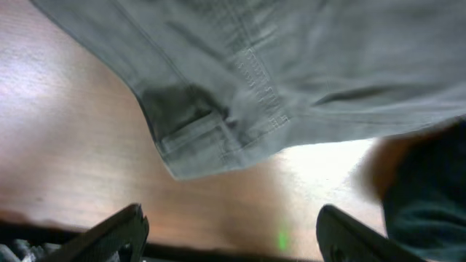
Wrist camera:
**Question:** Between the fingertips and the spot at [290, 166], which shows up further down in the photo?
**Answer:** the fingertips

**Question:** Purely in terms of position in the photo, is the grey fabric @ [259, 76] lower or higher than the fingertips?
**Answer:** higher

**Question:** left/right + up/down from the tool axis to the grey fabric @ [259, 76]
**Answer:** right by 1.9 cm, then up by 3.7 cm

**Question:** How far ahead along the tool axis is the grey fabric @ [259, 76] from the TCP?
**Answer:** about 9.0 cm

